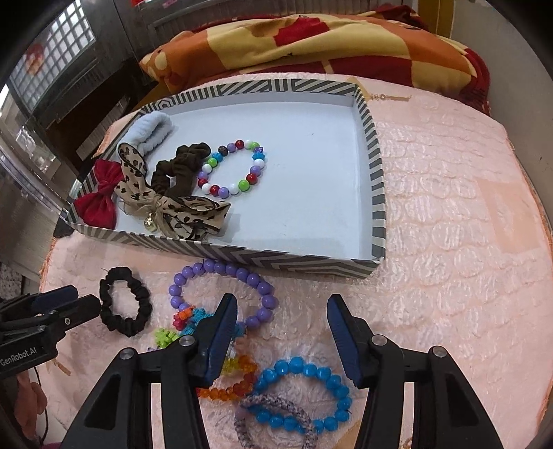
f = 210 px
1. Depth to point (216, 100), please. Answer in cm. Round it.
24 centimetres
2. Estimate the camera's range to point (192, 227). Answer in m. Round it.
0.15 metres
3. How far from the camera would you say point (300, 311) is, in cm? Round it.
13 centimetres
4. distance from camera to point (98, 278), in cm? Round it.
16 centimetres
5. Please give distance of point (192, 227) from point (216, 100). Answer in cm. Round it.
21 centimetres
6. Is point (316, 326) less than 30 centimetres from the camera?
Yes
